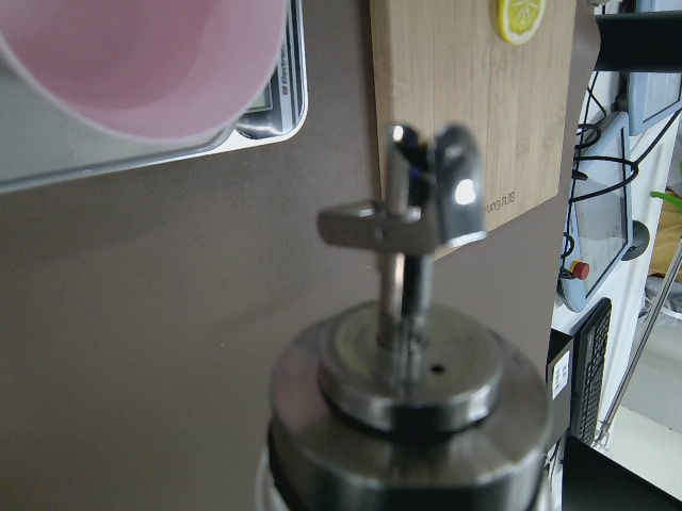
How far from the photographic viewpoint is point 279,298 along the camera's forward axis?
13.05 inches

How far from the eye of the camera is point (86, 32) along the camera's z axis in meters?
0.172

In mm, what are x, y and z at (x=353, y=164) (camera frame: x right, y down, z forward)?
(8, -62, 341)

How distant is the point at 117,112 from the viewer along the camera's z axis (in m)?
0.149

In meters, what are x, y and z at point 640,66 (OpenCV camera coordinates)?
(0.376, -0.237, 0.619)

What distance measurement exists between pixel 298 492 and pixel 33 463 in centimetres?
19.8

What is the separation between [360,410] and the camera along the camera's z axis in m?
0.130

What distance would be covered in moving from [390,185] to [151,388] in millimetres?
219

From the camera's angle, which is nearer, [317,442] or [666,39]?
[317,442]

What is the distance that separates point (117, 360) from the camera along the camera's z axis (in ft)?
0.882

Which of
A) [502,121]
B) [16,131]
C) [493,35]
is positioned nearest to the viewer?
[16,131]

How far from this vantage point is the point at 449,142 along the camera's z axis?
0.420 feet

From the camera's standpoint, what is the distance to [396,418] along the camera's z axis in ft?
0.417

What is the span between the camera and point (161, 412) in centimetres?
29.6

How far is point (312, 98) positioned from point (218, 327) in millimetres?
153

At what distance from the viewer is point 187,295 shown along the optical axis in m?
0.286

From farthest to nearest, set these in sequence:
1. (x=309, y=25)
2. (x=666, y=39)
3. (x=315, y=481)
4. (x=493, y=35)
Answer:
(x=666, y=39), (x=493, y=35), (x=309, y=25), (x=315, y=481)

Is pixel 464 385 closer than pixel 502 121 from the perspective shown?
Yes

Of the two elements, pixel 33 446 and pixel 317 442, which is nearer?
pixel 317 442

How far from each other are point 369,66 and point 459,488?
0.901ft

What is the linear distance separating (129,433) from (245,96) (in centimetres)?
22.9

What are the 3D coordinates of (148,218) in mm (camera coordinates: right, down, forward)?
(-101, -18, 258)

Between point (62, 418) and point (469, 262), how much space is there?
1.158ft
